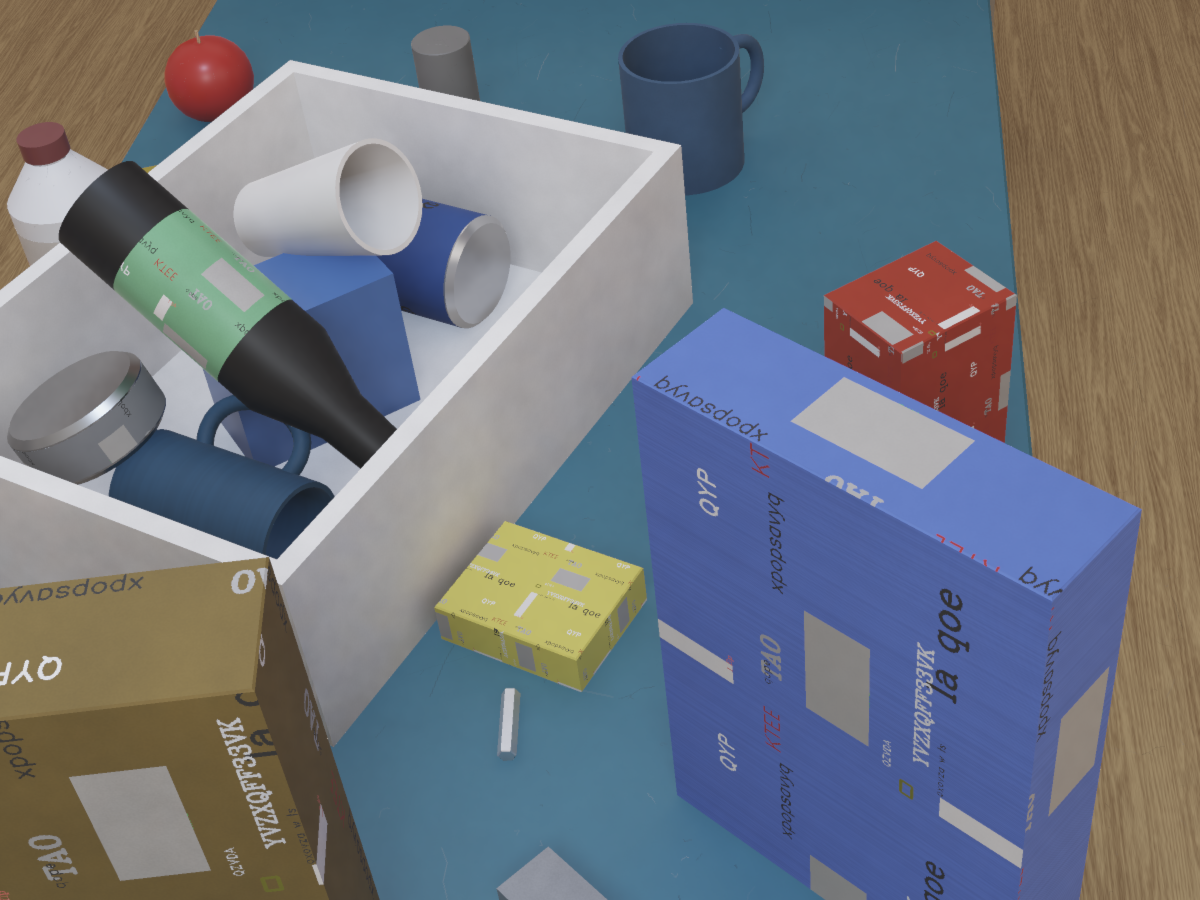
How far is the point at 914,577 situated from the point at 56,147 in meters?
0.694

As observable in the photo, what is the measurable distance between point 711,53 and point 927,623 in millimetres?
703

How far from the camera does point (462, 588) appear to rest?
0.909 meters

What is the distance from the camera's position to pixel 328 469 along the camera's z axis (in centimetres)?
102.5

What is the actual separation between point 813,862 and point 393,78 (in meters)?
0.820

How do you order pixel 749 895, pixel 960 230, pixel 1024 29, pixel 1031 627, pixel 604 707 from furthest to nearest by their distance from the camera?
pixel 1024 29
pixel 960 230
pixel 604 707
pixel 749 895
pixel 1031 627

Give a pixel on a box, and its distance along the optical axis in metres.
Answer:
(542, 605), 0.894 metres

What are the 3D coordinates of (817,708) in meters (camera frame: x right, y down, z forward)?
(0.088, 0.104, 0.689)

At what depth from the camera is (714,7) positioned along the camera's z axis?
4.626 ft

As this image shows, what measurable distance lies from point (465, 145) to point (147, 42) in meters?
2.222

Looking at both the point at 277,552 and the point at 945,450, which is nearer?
the point at 945,450

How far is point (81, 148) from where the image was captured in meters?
2.875

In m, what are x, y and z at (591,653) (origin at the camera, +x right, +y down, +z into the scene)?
(-0.004, 0.104, 0.879)

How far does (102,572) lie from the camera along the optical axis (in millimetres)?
878

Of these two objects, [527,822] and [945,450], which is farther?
[527,822]

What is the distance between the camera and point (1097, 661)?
609mm

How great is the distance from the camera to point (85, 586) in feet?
1.847

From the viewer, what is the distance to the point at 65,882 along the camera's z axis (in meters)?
0.581
